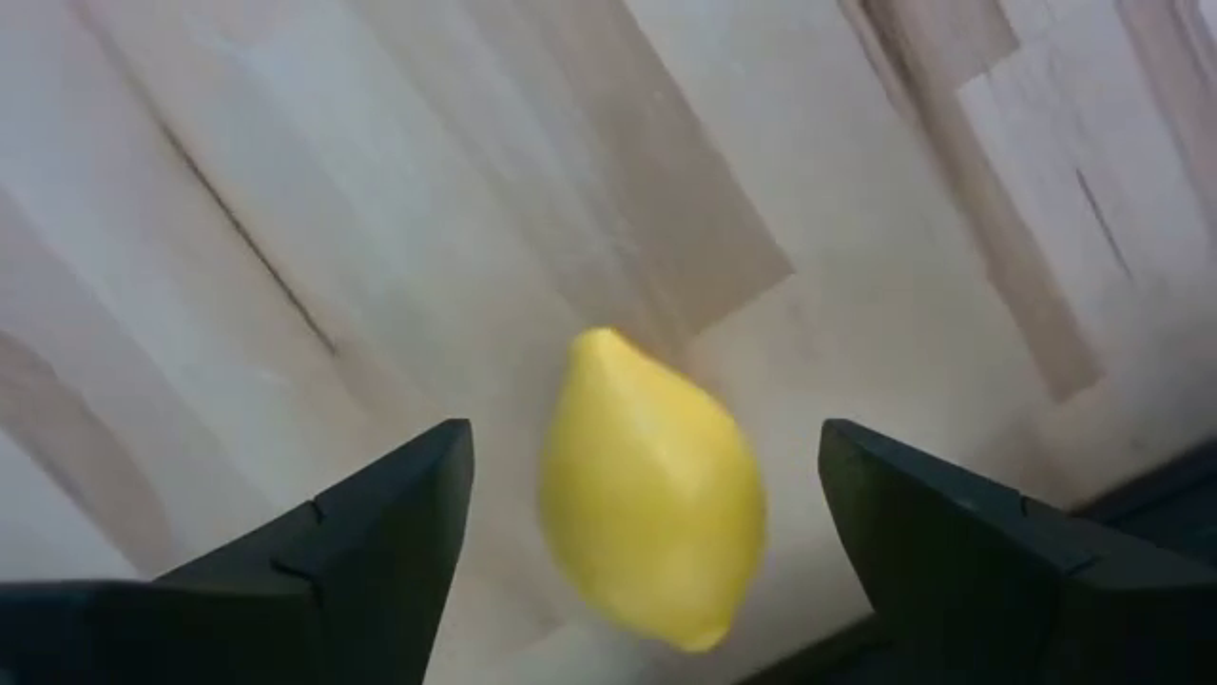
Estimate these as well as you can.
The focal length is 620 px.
From this photo, how wide is the yellow lemon-like fruit? In cm, please. Digits only.
4.4
Need depth of the yellow lemon-like fruit from the camera. In cm, please. Digits only.
10.5
